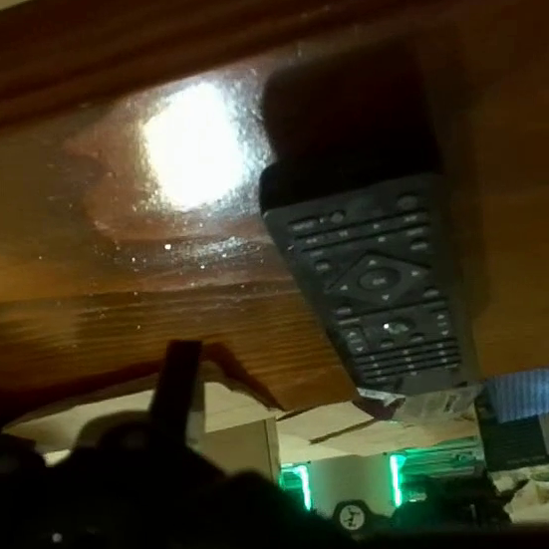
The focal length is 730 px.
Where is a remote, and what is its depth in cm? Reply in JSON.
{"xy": [362, 234], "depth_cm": 22.4}
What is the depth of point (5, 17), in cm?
21.8
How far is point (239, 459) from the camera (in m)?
0.600
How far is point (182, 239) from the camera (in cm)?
26.5
